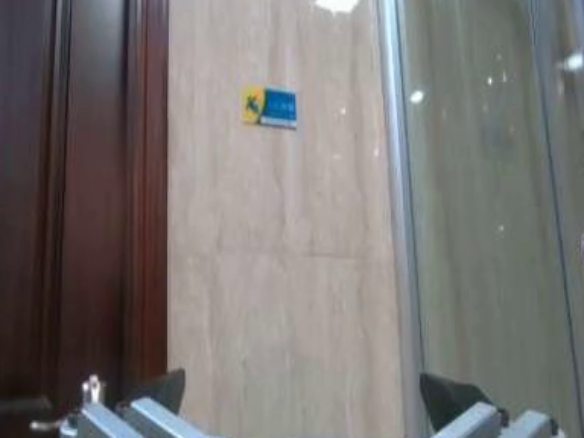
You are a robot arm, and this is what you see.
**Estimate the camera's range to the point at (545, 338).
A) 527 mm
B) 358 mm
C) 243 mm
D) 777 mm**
D

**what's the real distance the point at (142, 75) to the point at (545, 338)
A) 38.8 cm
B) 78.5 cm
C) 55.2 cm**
B

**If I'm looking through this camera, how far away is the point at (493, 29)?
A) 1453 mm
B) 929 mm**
B

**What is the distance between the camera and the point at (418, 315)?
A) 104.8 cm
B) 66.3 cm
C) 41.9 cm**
A

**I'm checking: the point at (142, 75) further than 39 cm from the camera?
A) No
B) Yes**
B

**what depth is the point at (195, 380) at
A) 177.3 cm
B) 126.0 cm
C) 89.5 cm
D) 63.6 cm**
C

